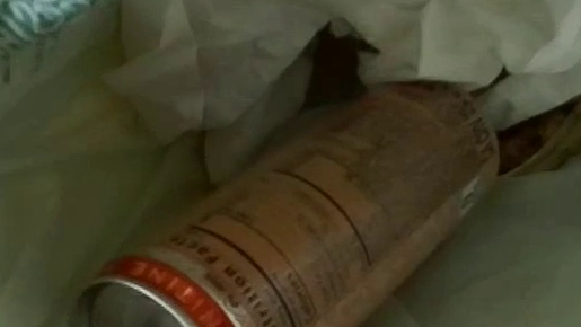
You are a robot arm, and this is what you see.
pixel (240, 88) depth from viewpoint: 282 mm.
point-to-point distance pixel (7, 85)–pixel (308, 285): 86 mm.
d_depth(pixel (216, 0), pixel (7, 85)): 63 mm.
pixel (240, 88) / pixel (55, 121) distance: 70 mm.
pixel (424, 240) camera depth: 249 mm.
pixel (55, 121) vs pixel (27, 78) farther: Pixel (55, 121).
